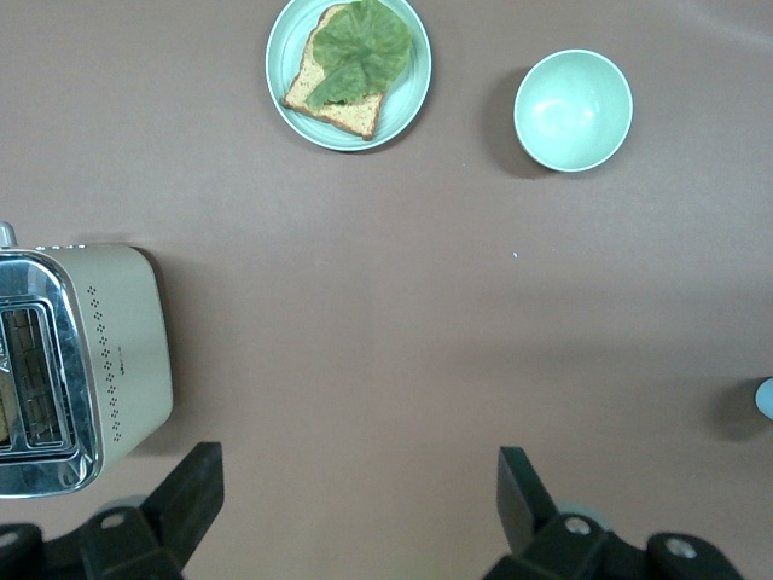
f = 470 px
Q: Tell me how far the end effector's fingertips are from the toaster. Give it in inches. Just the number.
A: 16.1
